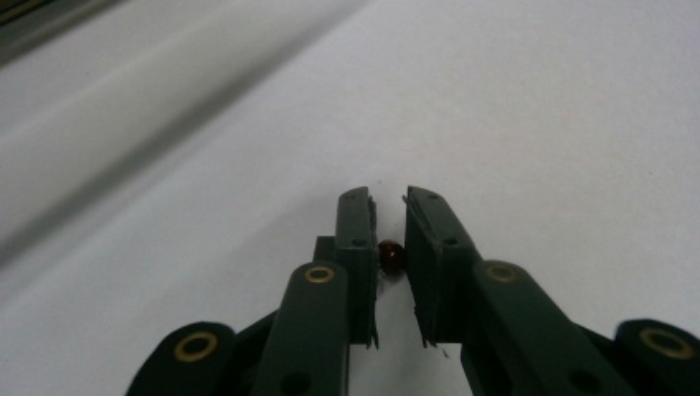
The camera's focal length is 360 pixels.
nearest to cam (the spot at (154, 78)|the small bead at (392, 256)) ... the small bead at (392, 256)
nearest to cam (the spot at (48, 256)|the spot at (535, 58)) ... the spot at (48, 256)
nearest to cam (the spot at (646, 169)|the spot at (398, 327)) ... the spot at (398, 327)
